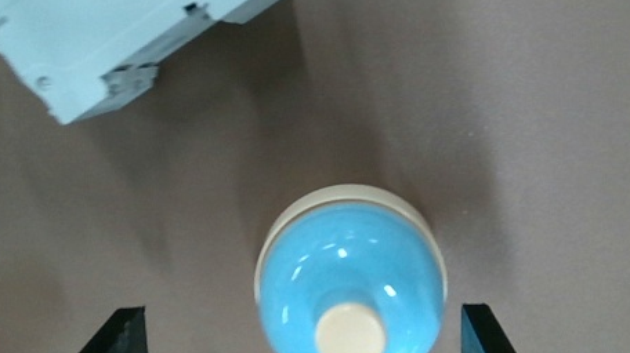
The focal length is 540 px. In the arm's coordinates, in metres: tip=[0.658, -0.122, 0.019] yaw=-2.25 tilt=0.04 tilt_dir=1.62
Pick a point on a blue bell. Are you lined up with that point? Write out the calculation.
Blue bell: pixel (350, 305)
Spot straight below the gripper: (303, 314)
Error right in the picture ≈ 0.014 m
Error up in the picture ≈ 0.009 m
Picture right, in the arm's axes = (cos(yaw), sin(yaw)) = (cos(-2.25), sin(-2.25)) = (-0.628, -0.778)
Picture up, in the arm's axes = (-sin(yaw), cos(yaw)) = (0.778, -0.628)
Move = error right · picture right + error up · picture up = 0.014 · (-0.628, -0.778) + 0.009 · (0.778, -0.628) = (-0.002, -0.017) m
Goal = tip + move = (0.658, -0.122) + (-0.002, -0.017) = (0.656, -0.139) m
Length of the move = √((-0.002)² + (-0.017)²) = 0.017 m
Lined up (within 0.02 m)? 0.017 < 0.02, so yes
